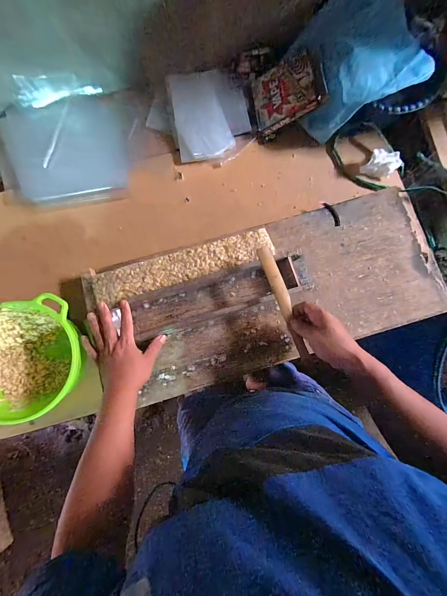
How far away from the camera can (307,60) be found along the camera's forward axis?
57.8 centimetres

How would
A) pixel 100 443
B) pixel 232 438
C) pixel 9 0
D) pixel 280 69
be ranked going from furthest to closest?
pixel 280 69 → pixel 9 0 → pixel 100 443 → pixel 232 438

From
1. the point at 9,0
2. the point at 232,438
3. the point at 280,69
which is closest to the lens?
the point at 232,438

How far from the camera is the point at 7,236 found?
0.603 metres

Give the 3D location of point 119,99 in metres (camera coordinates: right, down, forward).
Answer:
(-0.243, -0.466, 0.634)

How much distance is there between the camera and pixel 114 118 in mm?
622

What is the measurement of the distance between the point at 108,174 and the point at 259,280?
1.398ft

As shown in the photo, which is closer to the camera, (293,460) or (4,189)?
(293,460)

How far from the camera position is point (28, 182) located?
0.616 metres

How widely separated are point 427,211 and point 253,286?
478mm

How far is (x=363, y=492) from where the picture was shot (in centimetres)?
20.8

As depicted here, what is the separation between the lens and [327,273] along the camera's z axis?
1.845 ft

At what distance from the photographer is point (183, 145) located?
627mm

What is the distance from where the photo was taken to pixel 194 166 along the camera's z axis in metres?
0.631

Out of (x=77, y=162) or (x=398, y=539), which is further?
(x=77, y=162)

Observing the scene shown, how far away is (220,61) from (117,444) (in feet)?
2.745

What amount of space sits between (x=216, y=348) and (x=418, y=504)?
1.266ft

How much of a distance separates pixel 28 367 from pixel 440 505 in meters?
0.672

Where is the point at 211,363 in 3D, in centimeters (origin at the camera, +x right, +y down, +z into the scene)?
(-2.4, 13.8, 53.2)

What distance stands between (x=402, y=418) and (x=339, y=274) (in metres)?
0.305

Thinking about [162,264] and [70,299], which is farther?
[70,299]

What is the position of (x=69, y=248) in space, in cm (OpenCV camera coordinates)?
(-34.8, -11.1, 60.6)

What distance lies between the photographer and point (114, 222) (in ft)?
2.024
